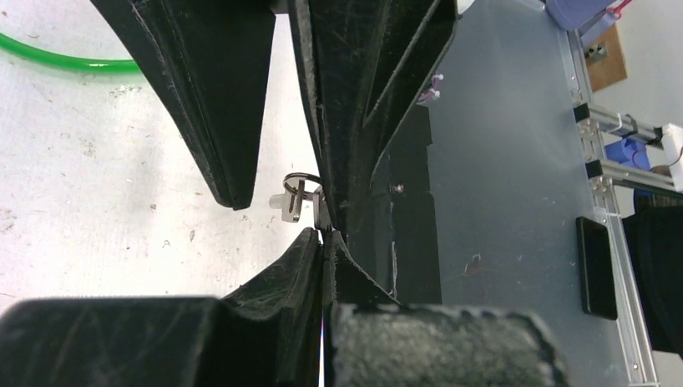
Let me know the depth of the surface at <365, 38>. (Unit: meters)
0.079 meters
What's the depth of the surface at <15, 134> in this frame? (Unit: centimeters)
30.4 centimeters
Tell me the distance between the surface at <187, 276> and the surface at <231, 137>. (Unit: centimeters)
25.4 centimeters
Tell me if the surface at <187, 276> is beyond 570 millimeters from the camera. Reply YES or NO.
NO
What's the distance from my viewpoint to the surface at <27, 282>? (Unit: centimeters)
28.2 centimeters
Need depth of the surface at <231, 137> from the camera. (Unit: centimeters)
12.6 centimeters
